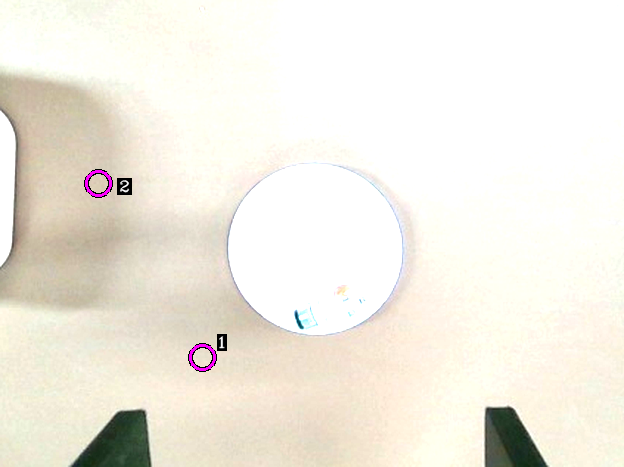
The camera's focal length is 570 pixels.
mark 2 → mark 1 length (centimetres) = 22.7
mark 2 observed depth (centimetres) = 64.4
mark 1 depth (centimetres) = 66.7
